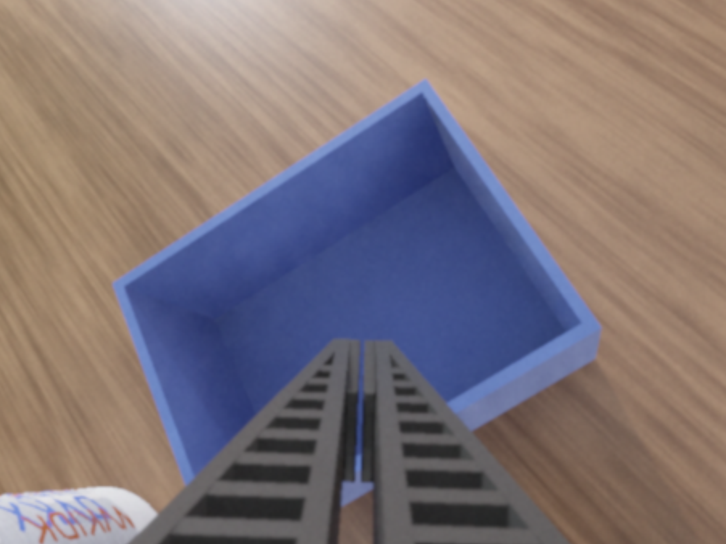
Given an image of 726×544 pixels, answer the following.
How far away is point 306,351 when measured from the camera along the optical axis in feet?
0.742

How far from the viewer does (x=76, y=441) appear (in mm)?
248

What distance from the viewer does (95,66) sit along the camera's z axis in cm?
29.4

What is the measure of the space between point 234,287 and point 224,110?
0.083m

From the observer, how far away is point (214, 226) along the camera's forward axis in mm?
187

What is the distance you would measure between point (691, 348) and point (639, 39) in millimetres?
106

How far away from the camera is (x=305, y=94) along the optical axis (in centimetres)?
25.6

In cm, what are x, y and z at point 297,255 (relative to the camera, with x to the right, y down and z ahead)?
(-2.3, -0.6, 22.7)

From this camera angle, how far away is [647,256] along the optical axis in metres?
0.203

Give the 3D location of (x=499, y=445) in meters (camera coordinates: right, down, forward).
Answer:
(0.042, 0.052, 0.203)

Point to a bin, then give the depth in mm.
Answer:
(356, 274), 228 mm

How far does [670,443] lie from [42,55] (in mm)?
306

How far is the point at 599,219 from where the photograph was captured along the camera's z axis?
0.210 m

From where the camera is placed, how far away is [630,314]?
201 mm
